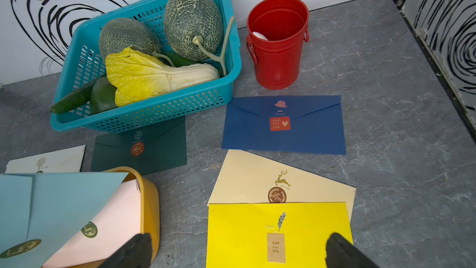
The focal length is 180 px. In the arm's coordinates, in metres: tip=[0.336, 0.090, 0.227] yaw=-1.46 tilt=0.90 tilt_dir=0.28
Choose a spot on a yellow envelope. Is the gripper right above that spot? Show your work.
Yellow envelope: pixel (307, 225)
Going straight down, the gripper lands at: (267, 232)
Offset right in the picture ≈ 0.061 m
Offset up in the picture ≈ 0.009 m
Picture right, in the arm's axes = (cos(yaw), sin(yaw)) = (cos(-1.46), sin(-1.46)) = (0.111, -0.994)
Picture up, in the arm's axes = (-sin(yaw), cos(yaw)) = (0.994, 0.111)
Move = offset right × picture right + offset up × picture up = 0.061 × (0.111, -0.994) + 0.009 × (0.994, 0.111) = (0.016, -0.060) m
New position = tip + move = (0.336, 0.090) + (0.016, -0.060) = (0.352, 0.030) m
Distance to move = √(0.016² + (-0.060)²) = 0.062 m
Lined up (within 0.02 m)? 0.062 ≥ 0.02, so no
